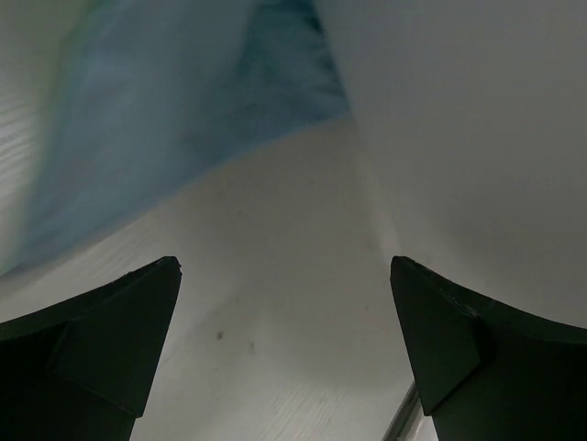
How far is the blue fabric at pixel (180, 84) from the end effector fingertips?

Approximately 5.1 inches

